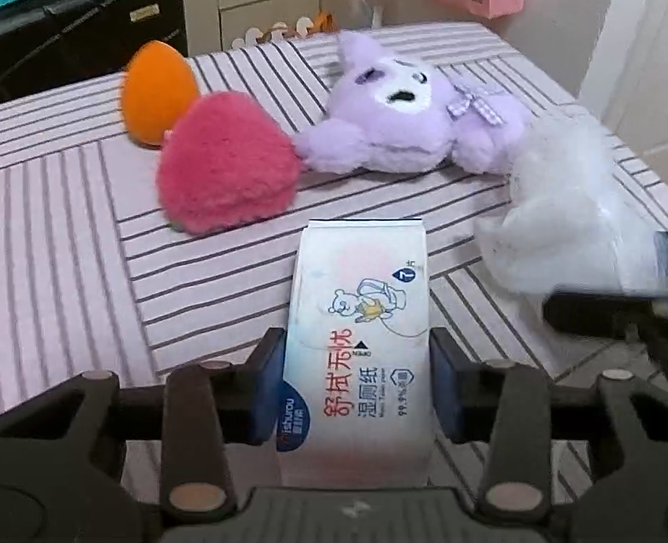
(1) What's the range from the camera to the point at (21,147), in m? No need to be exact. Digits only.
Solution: 0.24
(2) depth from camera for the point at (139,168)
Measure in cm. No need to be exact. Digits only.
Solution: 24
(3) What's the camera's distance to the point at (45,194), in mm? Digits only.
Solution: 225
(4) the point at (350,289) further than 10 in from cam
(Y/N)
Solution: N
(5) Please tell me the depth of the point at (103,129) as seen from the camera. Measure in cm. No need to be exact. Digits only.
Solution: 25
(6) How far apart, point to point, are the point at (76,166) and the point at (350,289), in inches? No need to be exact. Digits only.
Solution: 6
